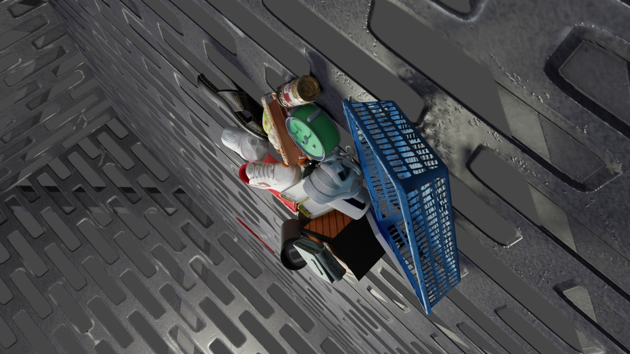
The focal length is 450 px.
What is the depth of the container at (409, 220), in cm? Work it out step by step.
Edge pixels: (369, 102), (431, 312)
True size across the line of sight ≈ 39.4 cm
Apparent size = √((431 − 369)² + (312 − 102)²) = 219 px
Distance from the camera = focal length × true size ÷ apparent size = 450 × 39.4 ÷ 219 = 81.0 cm
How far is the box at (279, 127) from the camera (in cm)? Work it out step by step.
Edge pixels: (264, 94), (294, 165)
True size across the line of sight ≈ 18.1 cm
Apparent size = √((294 − 264)² + (165 − 94)²) = 77 px
Distance from the camera = focal length × true size ÷ apparent size = 450 × 18.1 ÷ 77 = 105.8 cm
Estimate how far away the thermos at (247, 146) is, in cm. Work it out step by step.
Edge pixels: (222, 133), (267, 156)
True size across the line of sight ≈ 15.8 cm
Apparent size = √((267 − 222)² + (156 − 133)²) = 51 px
Distance from the camera = focal length × true size ÷ apparent size = 450 × 15.8 ÷ 51 = 139.4 cm
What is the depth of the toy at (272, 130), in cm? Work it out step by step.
Edge pixels: (264, 108), (279, 150)
True size across the line of sight ≈ 11.6 cm
Apparent size = √((279 − 264)² + (150 − 108)²) = 45 px
Distance from the camera = focal length × true size ÷ apparent size = 450 × 11.6 ÷ 45 = 116.0 cm
